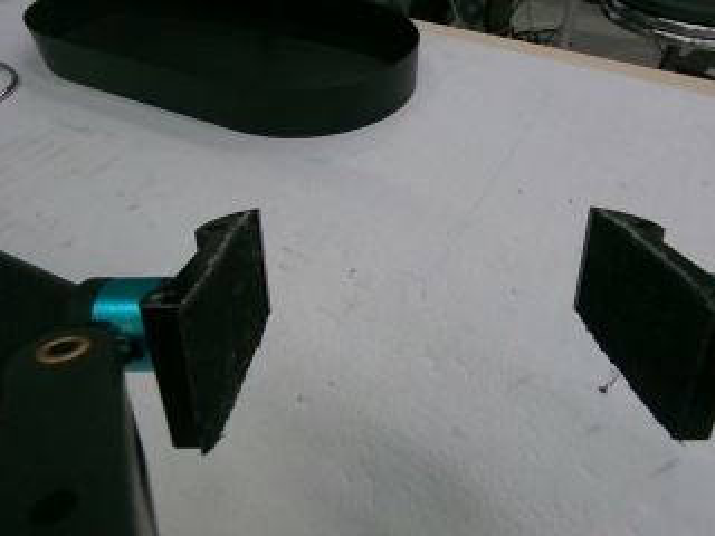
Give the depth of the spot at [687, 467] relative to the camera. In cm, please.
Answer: 14 centimetres
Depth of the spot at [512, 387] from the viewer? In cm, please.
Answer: 17 centimetres
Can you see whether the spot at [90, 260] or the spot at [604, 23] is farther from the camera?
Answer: the spot at [604, 23]
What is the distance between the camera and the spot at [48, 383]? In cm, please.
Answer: 6 centimetres
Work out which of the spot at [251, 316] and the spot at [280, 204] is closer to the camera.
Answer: the spot at [251, 316]
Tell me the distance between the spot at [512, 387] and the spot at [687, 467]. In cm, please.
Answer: 6 centimetres
